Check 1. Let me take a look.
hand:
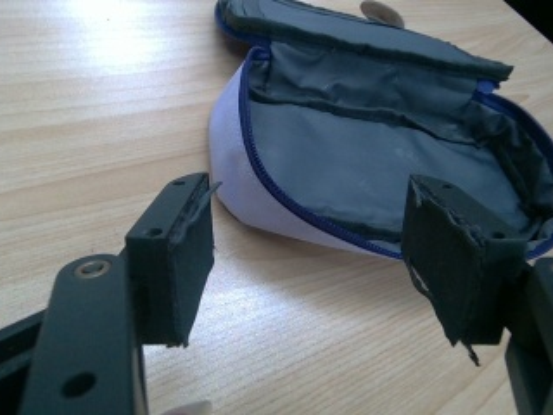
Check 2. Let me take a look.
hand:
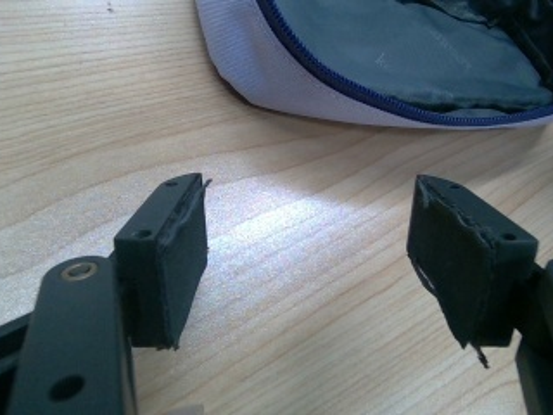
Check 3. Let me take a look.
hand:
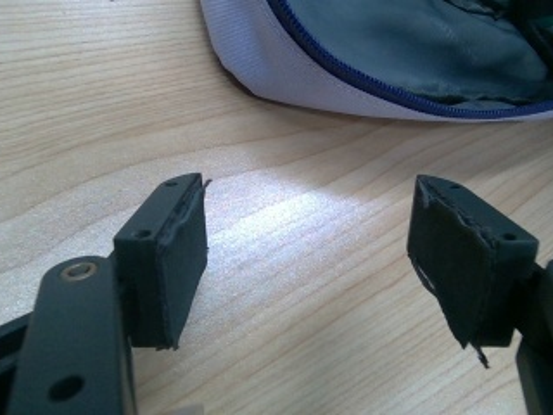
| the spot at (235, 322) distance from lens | 0.112 metres |
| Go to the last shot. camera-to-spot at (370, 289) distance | 0.131 metres |
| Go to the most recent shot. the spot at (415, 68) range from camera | 0.187 metres |
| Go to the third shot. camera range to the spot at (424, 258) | 0.094 metres |
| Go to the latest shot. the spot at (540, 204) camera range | 0.182 metres |
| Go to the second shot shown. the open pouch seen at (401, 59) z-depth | 0.195 metres |
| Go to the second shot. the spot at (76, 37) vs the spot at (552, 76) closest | the spot at (76, 37) |
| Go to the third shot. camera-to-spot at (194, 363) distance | 0.104 metres |
